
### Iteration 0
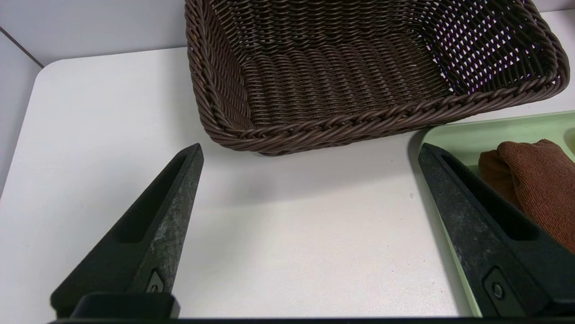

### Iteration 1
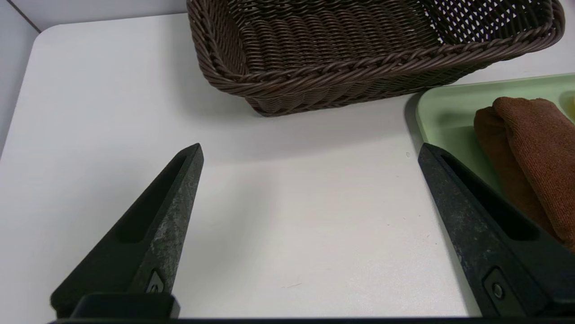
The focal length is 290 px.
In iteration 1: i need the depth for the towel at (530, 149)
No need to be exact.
23 cm
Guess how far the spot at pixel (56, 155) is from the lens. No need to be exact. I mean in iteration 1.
30 cm
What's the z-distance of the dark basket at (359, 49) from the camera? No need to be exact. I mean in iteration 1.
33 cm
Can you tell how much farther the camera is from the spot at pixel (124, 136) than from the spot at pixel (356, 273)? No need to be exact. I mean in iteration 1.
5 cm
